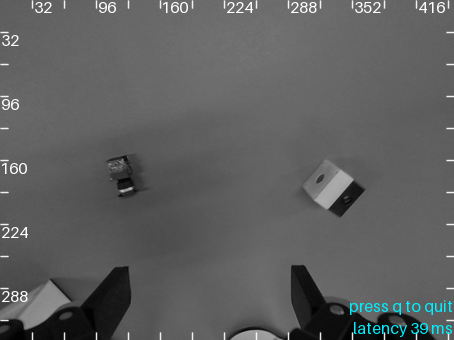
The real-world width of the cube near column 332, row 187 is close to 0.094 metres.
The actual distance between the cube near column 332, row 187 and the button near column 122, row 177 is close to 0.385 metres.
